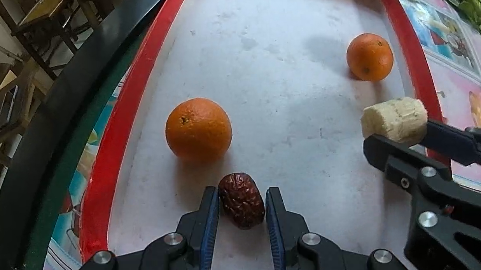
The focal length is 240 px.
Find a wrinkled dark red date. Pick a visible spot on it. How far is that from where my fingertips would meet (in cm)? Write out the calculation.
Where the fingertips would meet: pixel (241, 194), depth: about 13.1 cm
Wrinkled dark red date: pixel (242, 206), depth: about 10.5 cm
Ahead = object depth - fingertip depth = 10.5 - 13.1 = -2.6 cm
Right of the fingertips: about 0.0 cm
Down from the fingertips: about -0.1 cm
Distance = sqrt(ahead^2 + right^2 + down^2) = sqrt((-2.6)^2 + 0.0^2 + (-0.1)^2) = 2.6 cm
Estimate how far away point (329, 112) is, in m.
0.143
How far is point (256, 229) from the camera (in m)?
0.117
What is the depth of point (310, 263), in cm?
6.7
